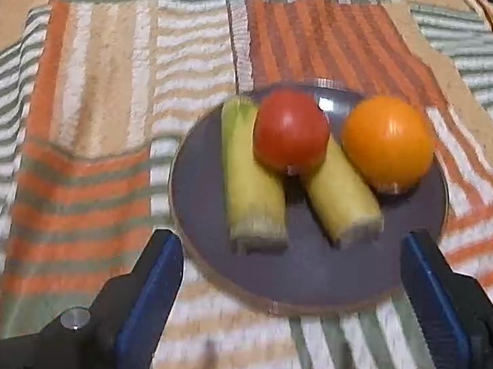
After releasing the large orange seen at (387, 142), which way in the camera image should the wrist move to get to the red tomato seen at (291, 131), right or left?
left

A crop window starts centred on the image; to bring it closer to the large orange seen at (387, 142), should it slide left or right?
right

